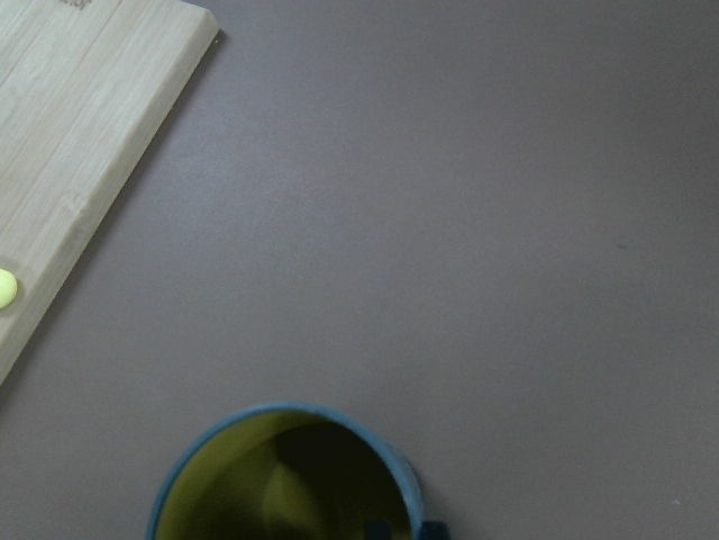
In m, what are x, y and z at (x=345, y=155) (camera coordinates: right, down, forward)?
(-0.009, -0.064, 0.293)

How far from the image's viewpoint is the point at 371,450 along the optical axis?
0.240 m

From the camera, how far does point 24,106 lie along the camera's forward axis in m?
0.322

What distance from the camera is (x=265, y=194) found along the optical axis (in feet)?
0.968

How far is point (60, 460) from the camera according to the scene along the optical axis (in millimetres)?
271

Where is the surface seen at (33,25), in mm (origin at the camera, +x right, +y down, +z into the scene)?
(-217, -161, 343)

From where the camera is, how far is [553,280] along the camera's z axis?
0.834ft

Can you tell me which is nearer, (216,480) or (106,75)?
(216,480)

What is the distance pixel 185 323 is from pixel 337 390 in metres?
0.092

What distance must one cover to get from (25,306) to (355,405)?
188 millimetres

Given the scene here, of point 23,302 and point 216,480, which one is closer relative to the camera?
point 216,480

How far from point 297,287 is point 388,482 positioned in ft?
0.349

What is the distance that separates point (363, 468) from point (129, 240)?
184 mm

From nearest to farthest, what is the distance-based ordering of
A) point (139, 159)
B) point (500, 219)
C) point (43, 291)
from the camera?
point (500, 219) → point (43, 291) → point (139, 159)

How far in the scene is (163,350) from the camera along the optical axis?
0.279 meters

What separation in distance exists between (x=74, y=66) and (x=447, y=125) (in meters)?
0.235

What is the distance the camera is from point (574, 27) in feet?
0.957

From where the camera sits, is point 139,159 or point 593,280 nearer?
point 593,280

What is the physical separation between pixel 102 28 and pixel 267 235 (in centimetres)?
18.1

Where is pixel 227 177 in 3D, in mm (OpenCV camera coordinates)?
(-78, -53, 302)

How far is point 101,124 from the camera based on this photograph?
0.308m

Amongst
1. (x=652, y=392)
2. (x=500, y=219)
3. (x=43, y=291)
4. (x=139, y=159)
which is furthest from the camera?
(x=139, y=159)

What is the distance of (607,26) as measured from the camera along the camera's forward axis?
0.288 meters
